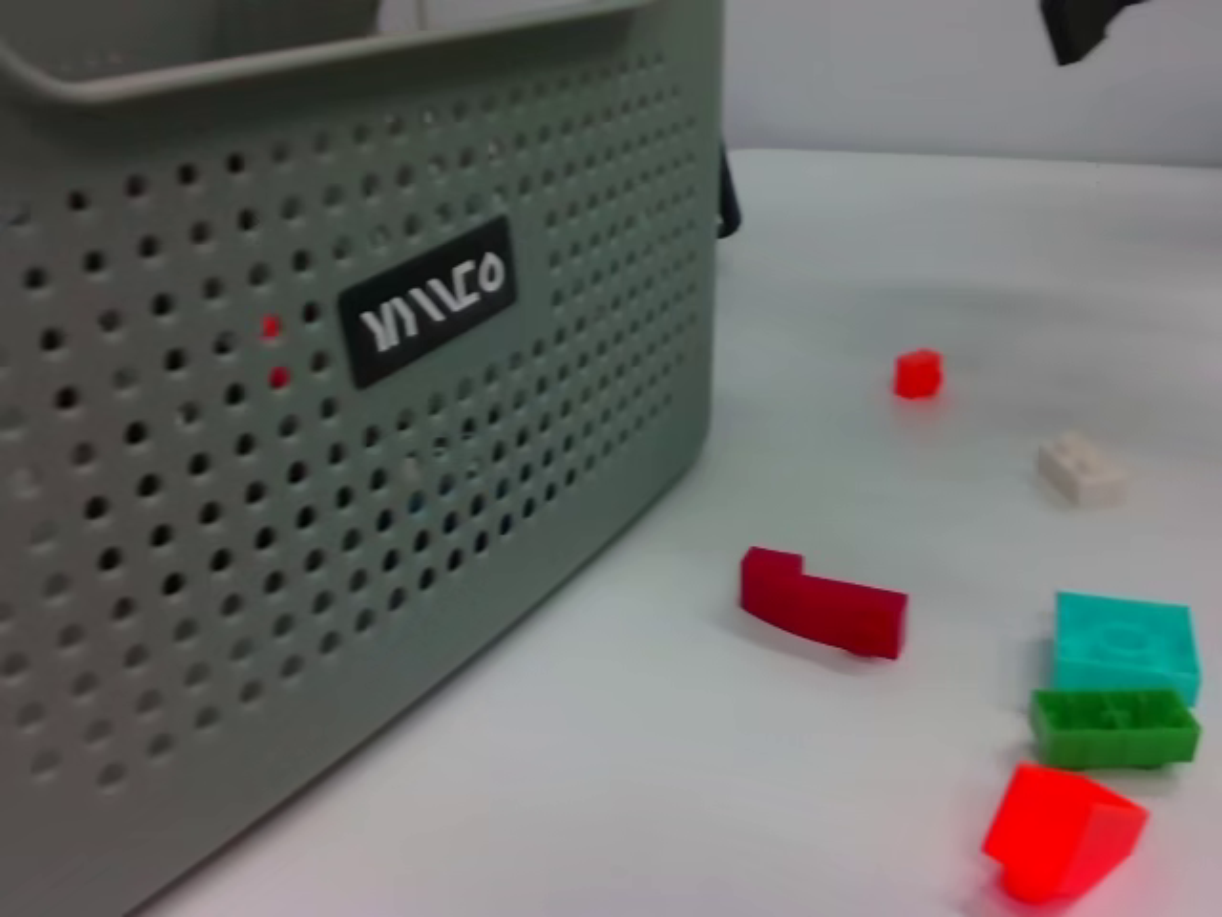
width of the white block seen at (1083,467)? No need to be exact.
For the white block seen at (1083,467), the width is 0.02 m.
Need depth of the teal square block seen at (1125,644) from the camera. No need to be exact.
The distance between the lens and the teal square block seen at (1125,644) is 0.29 m.
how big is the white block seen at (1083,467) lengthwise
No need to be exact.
The estimated length of the white block seen at (1083,467) is 0.03 m.
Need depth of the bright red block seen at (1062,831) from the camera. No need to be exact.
The distance between the lens and the bright red block seen at (1062,831) is 0.22 m.
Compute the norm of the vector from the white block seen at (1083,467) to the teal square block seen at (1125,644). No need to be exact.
The straight-line distance between the white block seen at (1083,467) and the teal square block seen at (1125,644) is 0.10 m.
